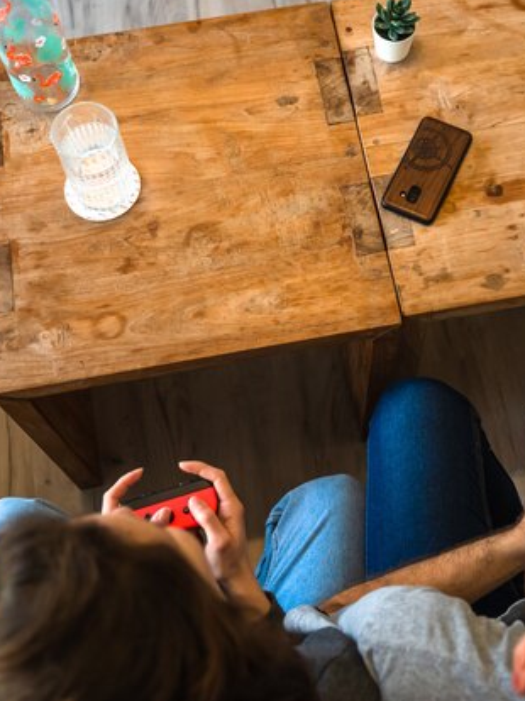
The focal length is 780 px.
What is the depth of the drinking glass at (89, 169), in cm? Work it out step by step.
Edge pixels: (69, 105), (116, 219)
True size ≈ 17.3 cm
Size in the image = √((116 − 69)² + (219 − 105)²) = 123 px
Depth = focal length × true size ÷ size in the image = 780 × 17.3 ÷ 123 = 109.7 cm
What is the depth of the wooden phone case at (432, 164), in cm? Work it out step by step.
Edge pixels: (450, 124), (403, 217)
True size ≈ 14.8 cm
Size in the image = √((450 − 403)² + (217 − 124)²) = 104 px
Depth = focal length × true size ÷ size in the image = 780 × 14.8 ÷ 104 = 111.0 cm
